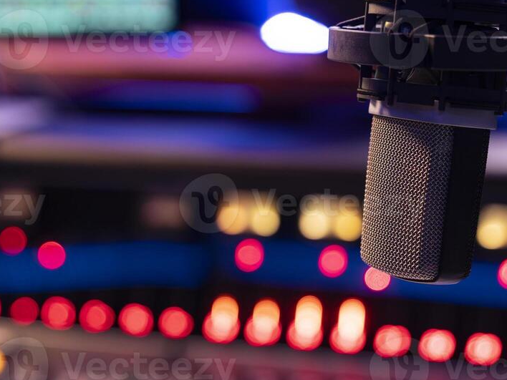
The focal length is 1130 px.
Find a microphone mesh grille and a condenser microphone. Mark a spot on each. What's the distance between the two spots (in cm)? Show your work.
Microphone mesh grille: pixel (415, 193), depth ~ 49.7 cm
Condenser microphone: pixel (433, 74), depth ~ 48.7 cm
Offset across the image ~ 5.3 cm
Depth offset = 49.7 - 48.7 = 1.0 cm
Straight-line distance = sqrt(offset across the image**2 + depth offset**2) = sqrt(5.3**2 + 1.0**2) = 5.4 cm
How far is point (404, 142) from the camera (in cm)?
49.9
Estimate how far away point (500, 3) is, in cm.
48.8
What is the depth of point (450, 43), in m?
0.474
